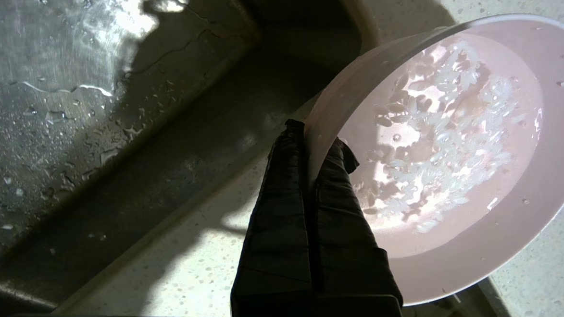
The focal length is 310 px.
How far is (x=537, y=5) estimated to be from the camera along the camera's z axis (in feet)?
0.682

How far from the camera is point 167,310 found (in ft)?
0.666

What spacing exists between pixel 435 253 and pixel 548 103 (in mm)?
91

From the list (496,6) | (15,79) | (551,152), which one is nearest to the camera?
(551,152)

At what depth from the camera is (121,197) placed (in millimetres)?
374

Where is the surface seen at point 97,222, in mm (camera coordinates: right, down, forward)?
(-229, 80, 378)

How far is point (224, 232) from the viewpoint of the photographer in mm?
193

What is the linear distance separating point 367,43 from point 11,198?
1.360 feet

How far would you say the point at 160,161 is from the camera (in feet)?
1.199

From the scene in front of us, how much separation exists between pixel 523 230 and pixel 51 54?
41.1 cm

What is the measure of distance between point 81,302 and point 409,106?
216 mm

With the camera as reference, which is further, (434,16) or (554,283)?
(554,283)

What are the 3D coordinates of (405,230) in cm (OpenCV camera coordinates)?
(6.7, 4.0, 17.2)

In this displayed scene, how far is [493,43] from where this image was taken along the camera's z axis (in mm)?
131

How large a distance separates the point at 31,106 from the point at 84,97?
0.053 meters

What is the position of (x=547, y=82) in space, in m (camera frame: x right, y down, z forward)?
(0.118, -0.034, 0.142)

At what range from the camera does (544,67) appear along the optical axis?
0.136 meters

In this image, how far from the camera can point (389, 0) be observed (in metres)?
0.173

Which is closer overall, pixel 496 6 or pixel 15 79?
pixel 496 6

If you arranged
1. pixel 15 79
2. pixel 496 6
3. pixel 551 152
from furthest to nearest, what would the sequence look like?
pixel 15 79 → pixel 496 6 → pixel 551 152

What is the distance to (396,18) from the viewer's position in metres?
0.179

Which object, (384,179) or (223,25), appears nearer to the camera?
(384,179)

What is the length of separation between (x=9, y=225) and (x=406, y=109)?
45.0 cm
